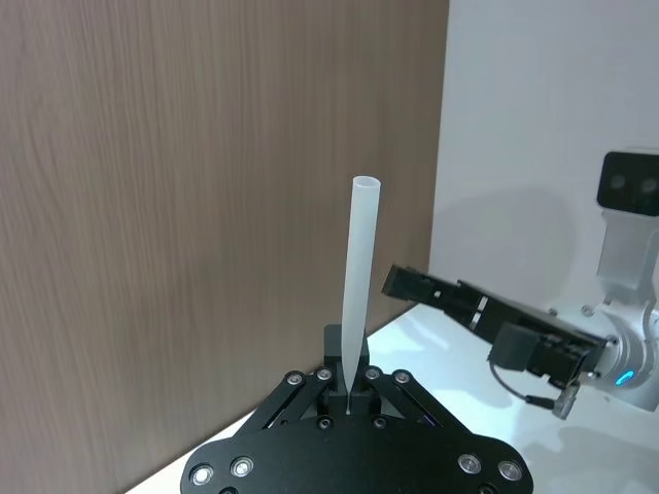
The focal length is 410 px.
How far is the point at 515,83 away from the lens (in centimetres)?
65.6

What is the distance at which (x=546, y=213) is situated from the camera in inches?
26.88

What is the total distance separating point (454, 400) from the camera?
1.862ft

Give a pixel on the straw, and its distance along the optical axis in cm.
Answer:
(360, 277), 14.6 cm

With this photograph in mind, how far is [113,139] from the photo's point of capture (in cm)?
34.0

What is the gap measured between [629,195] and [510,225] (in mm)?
492

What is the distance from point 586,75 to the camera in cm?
59.1

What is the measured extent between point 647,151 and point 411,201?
1.651 ft

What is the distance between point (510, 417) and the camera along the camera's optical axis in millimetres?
536

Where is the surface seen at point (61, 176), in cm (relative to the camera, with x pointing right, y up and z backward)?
(-20.9, 5.7, -31.4)

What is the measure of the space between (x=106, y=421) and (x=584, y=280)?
0.711 metres

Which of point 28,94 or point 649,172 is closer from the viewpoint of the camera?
point 649,172

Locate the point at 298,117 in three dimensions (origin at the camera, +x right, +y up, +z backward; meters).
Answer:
(-0.037, 0.159, -0.491)

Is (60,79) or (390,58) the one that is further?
(390,58)

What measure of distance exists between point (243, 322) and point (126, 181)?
0.220 meters

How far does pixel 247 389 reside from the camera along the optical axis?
0.530 metres

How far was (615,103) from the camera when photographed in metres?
0.578

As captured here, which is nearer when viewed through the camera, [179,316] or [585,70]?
[179,316]
